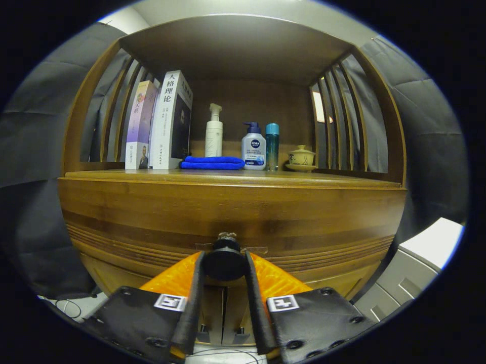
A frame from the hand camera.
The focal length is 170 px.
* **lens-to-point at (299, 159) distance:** 43.5cm
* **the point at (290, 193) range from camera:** 15.7cm
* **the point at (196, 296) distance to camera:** 6.7cm
